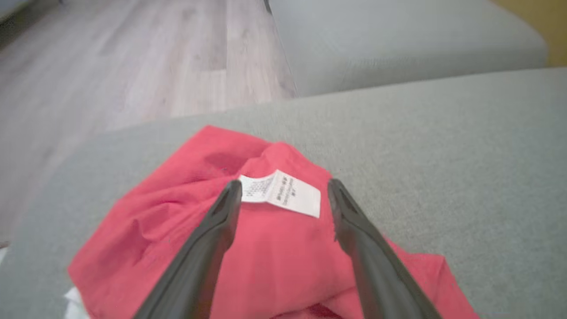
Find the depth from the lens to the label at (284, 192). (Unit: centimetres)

Around 14.3 cm

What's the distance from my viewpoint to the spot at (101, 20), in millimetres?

Around 1618 mm

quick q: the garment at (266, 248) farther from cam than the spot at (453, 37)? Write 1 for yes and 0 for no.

0

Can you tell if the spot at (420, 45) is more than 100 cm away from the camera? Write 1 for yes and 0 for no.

0

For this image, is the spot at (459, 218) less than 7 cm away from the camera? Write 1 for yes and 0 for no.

0

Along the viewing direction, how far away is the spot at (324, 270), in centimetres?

Around 11.2 cm

